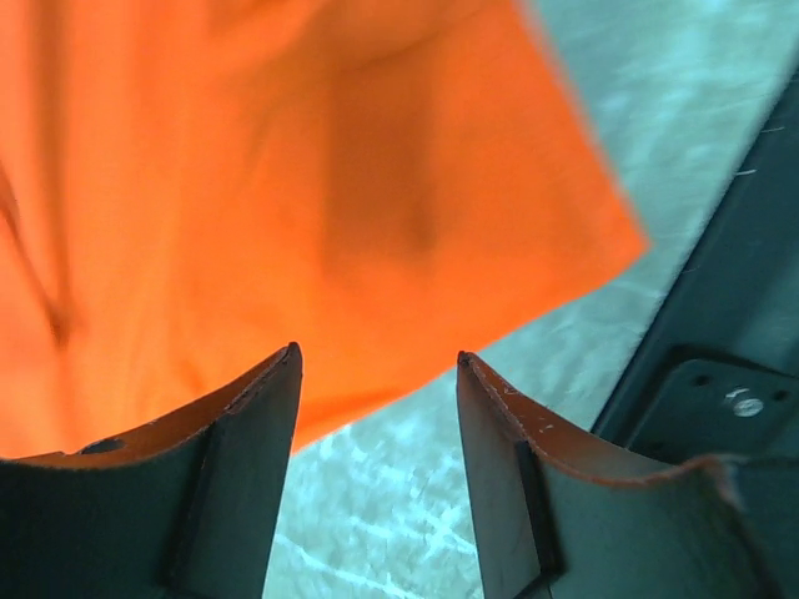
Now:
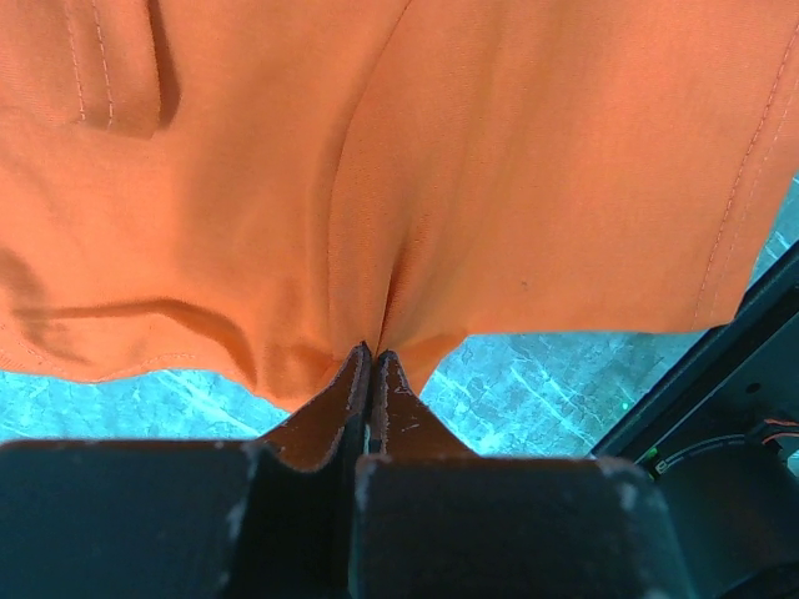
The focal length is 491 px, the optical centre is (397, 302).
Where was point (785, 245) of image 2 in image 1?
[640, 330]
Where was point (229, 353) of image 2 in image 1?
hidden
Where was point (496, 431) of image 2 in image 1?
[451, 506]
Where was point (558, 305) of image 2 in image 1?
hidden
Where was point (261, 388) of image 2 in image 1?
hidden
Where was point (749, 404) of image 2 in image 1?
moved
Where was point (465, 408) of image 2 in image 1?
[418, 492]
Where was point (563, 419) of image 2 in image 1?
hidden
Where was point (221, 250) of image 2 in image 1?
hidden
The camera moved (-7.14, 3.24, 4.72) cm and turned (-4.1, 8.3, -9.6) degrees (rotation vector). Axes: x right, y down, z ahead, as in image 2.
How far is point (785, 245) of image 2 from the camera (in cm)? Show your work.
Match in image 1: (640, 330)
Lens distortion: small
Without the rotation = (640, 330) rotated by (4.1, -8.3, 9.6) degrees = (552, 326)
Disparity in x = 552 - 785 = -233 px
Pixels from centre = 552 - 397 = 155 px
Depth = (focal length * move right - pixels from centre * move ahead) / disparity = (491 * (-7.14) - 155 * 4.72) / (-233) = (-3505.74 - 731.6) / (-233) = -4237.34 / (-233) = 18.2 cm
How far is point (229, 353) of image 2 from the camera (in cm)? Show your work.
Match in image 1: hidden, so can't triangulate
Estimated depth ~ 17.5 cm
